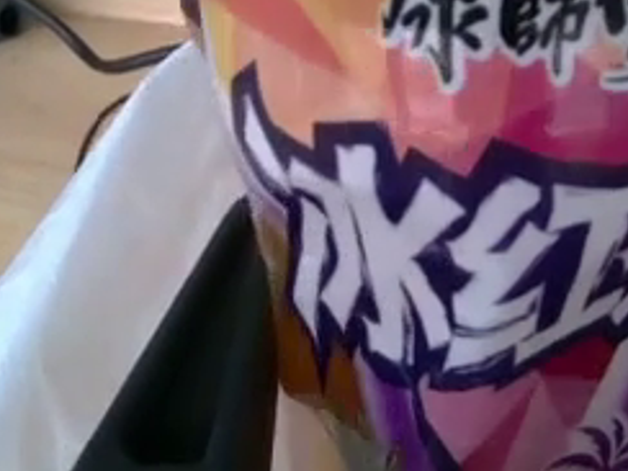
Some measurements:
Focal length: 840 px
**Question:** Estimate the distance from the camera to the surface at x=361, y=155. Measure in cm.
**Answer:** 6.7

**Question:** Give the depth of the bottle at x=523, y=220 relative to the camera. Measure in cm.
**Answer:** 6.6

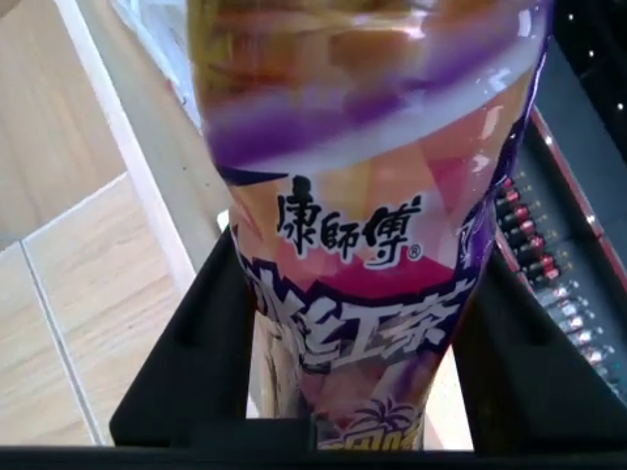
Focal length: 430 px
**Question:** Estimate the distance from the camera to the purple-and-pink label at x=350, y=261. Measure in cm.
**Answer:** 7.2

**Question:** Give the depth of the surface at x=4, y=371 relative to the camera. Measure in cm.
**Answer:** 40.9

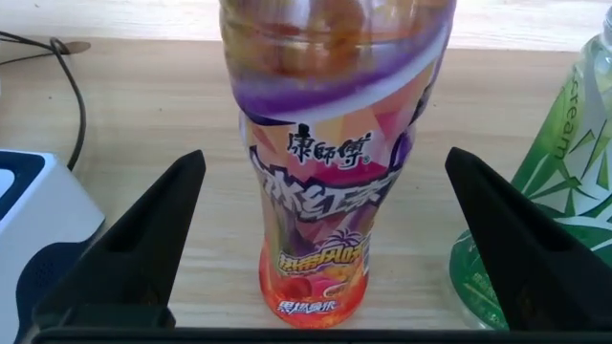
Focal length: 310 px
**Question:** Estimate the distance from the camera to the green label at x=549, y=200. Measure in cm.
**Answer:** 12.7

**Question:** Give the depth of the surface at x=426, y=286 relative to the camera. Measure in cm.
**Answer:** 21.4

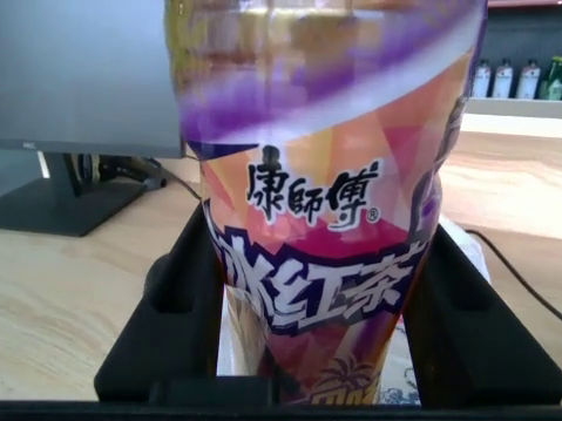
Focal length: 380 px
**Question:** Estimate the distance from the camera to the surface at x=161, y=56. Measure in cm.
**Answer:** 51.9

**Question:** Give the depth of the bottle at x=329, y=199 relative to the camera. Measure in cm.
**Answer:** 6.8

